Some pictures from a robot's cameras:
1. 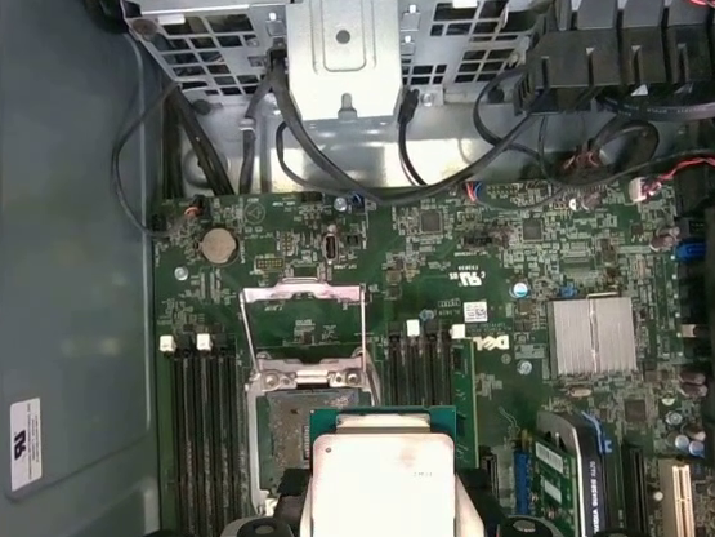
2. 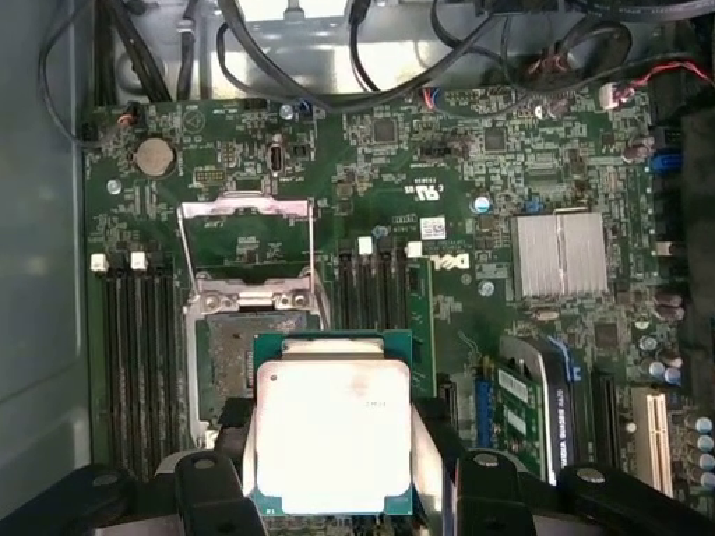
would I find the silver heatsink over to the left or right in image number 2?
right
